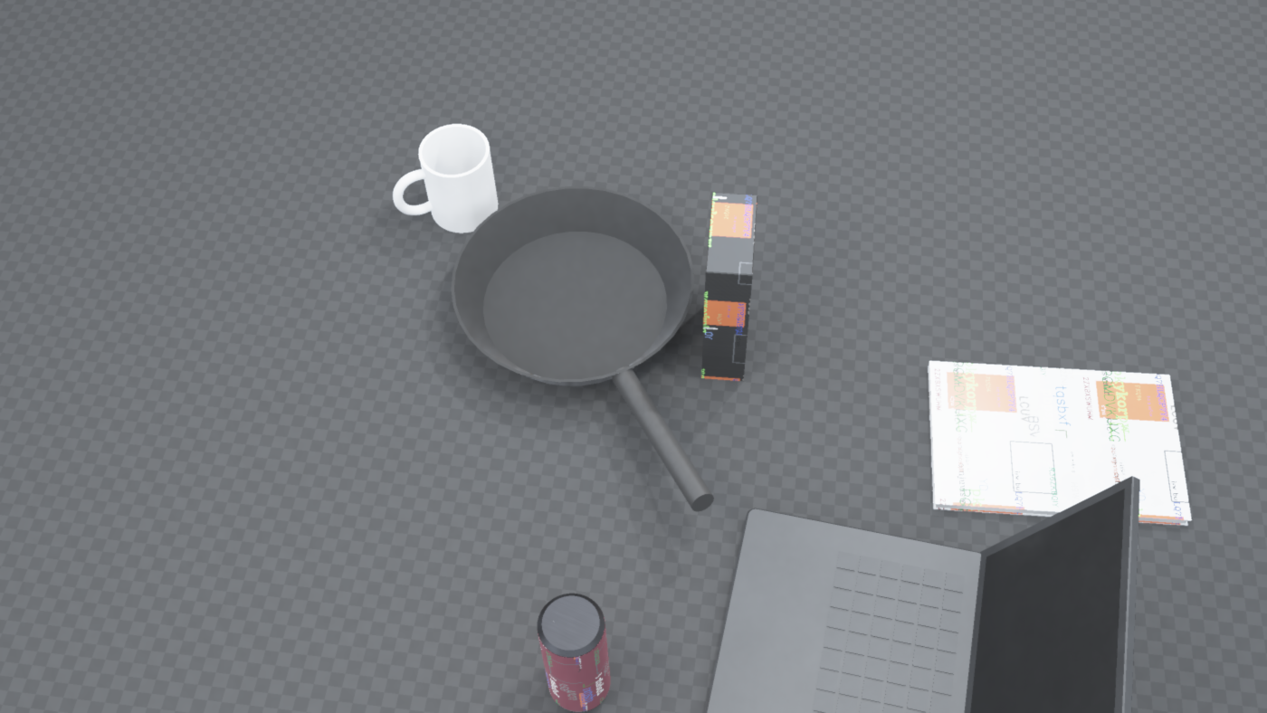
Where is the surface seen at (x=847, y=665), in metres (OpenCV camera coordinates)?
(0.182, 0.263, 1.183)

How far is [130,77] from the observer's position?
1.60m

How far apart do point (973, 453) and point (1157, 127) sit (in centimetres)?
48.7

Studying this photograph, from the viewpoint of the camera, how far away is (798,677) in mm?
1179

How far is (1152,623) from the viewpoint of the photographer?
1212 millimetres

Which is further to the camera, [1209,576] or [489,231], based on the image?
[489,231]

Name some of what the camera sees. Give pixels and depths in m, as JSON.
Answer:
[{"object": "book", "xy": [1052, 440], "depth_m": 1.302}, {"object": "mug", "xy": [453, 193], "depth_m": 1.412}]

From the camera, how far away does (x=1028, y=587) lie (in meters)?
1.15

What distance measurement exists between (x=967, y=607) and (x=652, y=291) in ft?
1.45

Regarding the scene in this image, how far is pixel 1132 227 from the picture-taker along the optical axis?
4.763 ft

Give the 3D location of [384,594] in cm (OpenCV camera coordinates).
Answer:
(-22.2, 21.3, 124.1)

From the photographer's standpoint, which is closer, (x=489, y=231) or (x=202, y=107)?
(x=489, y=231)

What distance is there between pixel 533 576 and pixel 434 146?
0.47 metres

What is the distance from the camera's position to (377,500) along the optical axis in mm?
1293

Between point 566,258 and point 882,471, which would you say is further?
point 566,258

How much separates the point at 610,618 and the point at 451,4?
80.5 centimetres

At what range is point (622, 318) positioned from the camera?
4.582ft

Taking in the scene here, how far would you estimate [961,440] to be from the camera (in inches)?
51.33
